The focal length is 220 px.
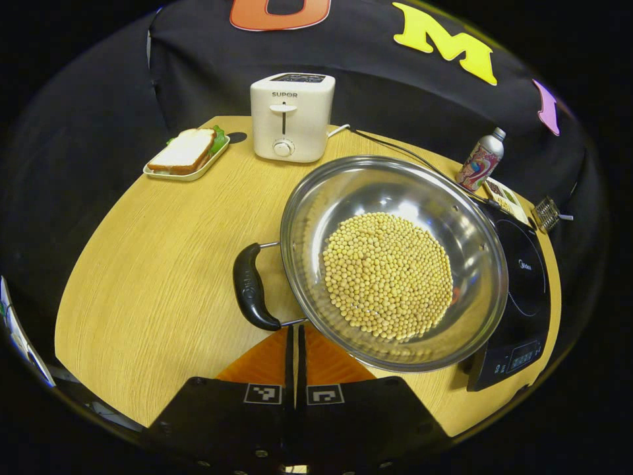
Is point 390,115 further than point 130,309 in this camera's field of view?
Yes

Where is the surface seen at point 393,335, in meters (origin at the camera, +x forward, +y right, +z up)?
(0.192, 0.084, -0.117)

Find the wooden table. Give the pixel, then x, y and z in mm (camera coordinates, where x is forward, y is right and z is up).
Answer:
(158,277), at (201, -193, -55)

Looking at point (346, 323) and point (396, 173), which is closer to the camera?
point (346, 323)

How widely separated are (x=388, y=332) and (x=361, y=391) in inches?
5.92

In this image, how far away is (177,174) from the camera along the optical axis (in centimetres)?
28.7

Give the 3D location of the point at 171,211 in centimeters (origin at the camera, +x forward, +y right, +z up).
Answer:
(26.0, -21.6, 4.6)

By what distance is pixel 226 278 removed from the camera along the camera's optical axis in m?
0.22

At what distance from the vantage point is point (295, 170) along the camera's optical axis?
0.34 meters

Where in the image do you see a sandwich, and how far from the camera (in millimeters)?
(183, 152), 291 millimeters

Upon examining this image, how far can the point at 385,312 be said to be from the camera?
209 millimetres

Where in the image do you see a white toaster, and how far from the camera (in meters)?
(291,116), 0.263 meters

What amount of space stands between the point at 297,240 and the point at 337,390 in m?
0.15

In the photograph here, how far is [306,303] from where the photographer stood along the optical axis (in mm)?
148

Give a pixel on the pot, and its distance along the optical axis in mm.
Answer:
(393, 261), 247 mm

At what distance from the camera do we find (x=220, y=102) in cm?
46.8

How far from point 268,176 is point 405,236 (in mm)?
235

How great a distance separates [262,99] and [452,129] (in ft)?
1.91

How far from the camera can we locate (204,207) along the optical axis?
272 millimetres

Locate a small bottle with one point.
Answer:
[480,159]

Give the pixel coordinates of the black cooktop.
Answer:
(519, 297)

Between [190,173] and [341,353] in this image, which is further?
[190,173]

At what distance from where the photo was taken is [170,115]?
0.46m
